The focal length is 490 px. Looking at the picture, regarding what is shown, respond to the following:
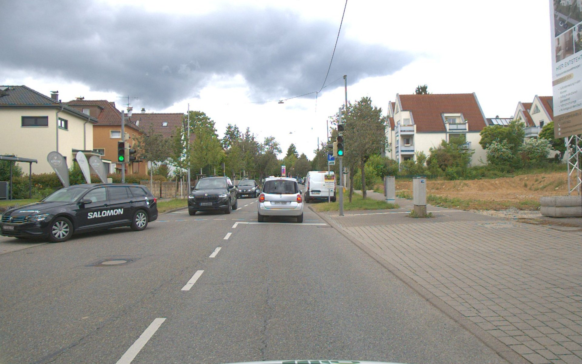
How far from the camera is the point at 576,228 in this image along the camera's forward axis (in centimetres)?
1284

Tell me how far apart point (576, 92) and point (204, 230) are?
12.3m

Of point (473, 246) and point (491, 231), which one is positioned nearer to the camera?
point (473, 246)

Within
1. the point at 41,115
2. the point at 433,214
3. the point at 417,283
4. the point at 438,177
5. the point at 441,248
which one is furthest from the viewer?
the point at 438,177

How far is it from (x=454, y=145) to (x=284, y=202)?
173ft

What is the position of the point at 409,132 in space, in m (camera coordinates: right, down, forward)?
(16.92, -6.65, 72.76)

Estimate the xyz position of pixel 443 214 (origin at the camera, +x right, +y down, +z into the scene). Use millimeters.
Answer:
(5776, 1300, 19081)

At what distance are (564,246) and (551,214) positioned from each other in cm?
603

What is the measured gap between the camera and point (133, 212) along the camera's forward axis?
15.1m

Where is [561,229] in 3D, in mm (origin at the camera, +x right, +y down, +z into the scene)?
(6912, 1259, 12733)

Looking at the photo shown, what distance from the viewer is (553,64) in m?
16.6

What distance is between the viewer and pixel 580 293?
642 cm

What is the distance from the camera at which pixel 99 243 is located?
12757 millimetres

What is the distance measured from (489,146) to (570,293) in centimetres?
6199

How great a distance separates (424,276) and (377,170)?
5312cm

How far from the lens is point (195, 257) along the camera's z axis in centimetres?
988

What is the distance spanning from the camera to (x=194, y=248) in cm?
1111

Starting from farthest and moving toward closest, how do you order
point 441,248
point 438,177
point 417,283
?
point 438,177
point 441,248
point 417,283

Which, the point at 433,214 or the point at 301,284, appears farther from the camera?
the point at 433,214

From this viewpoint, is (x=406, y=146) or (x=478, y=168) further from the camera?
(x=406, y=146)

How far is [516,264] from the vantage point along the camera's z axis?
859cm

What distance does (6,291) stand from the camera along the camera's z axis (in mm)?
7043

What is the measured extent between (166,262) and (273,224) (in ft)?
26.9
